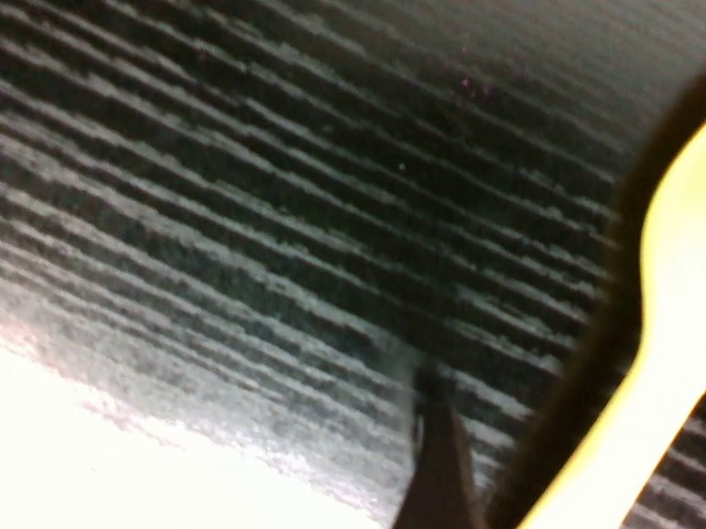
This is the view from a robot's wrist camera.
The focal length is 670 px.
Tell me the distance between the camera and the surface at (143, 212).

12cm

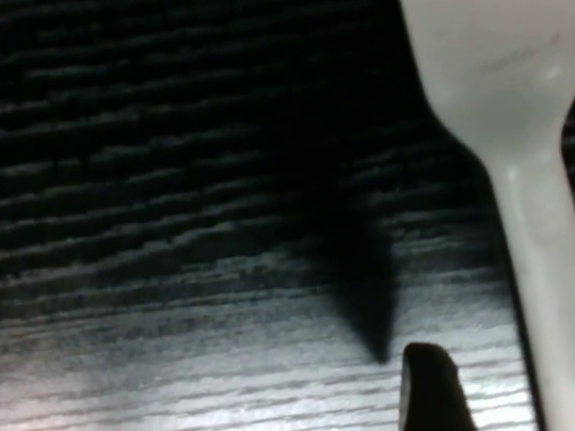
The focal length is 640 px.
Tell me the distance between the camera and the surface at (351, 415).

15cm

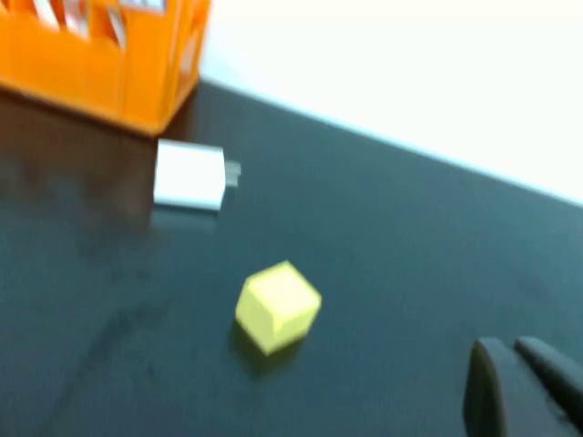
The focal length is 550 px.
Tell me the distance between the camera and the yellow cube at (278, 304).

35cm

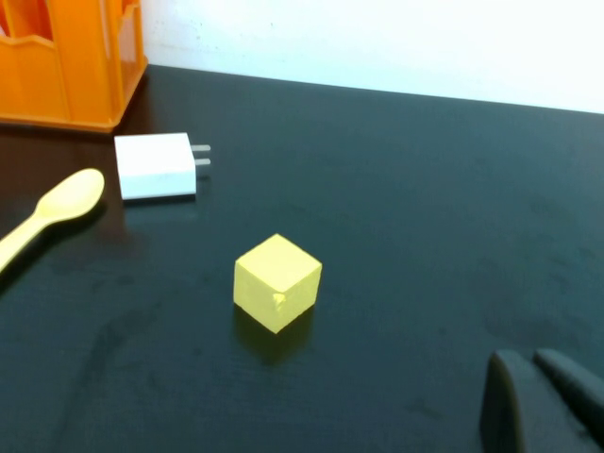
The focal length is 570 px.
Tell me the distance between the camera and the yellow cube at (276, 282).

33cm

